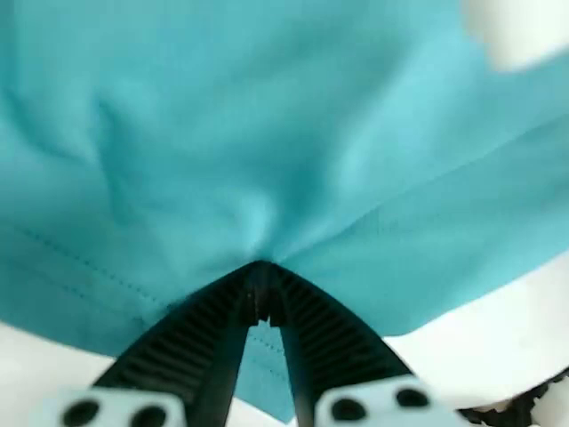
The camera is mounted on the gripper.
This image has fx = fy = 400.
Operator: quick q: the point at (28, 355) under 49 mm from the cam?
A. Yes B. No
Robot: B.
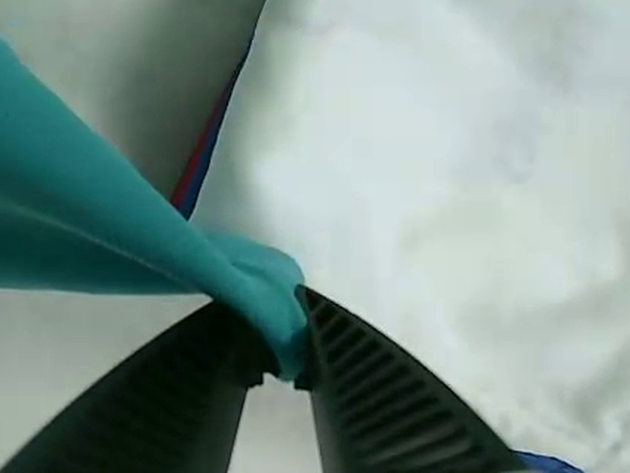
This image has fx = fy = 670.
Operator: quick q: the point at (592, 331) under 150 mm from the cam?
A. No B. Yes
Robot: A.
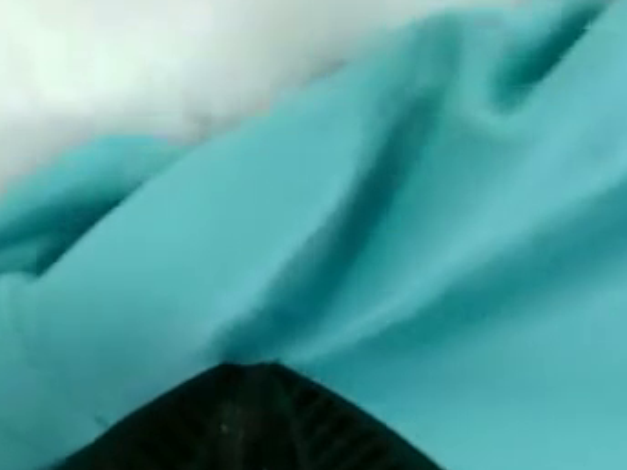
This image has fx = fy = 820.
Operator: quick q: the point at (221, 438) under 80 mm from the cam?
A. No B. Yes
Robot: A.
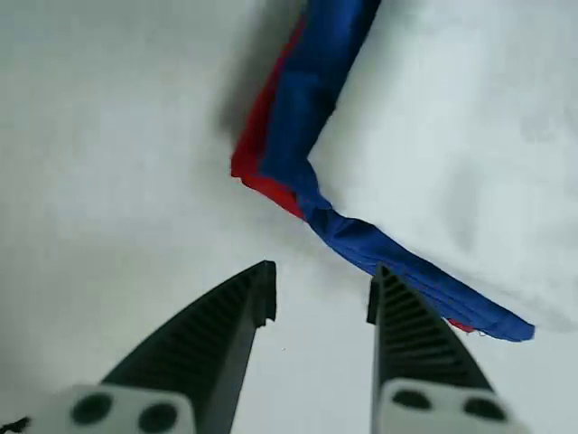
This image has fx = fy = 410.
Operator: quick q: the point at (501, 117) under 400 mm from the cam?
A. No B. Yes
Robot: B.
